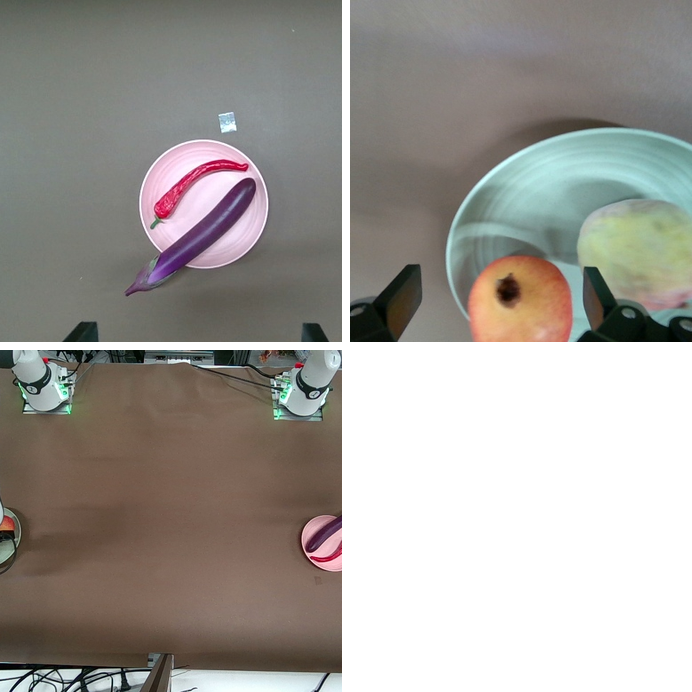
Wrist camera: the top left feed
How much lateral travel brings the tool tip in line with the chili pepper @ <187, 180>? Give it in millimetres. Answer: 45 to the left
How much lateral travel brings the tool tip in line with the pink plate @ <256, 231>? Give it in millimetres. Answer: 60 to the right
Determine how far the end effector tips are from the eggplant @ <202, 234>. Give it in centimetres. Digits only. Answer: 32.4
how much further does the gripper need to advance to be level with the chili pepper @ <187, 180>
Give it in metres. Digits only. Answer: 0.364
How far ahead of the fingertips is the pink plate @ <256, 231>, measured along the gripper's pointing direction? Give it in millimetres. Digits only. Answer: 364
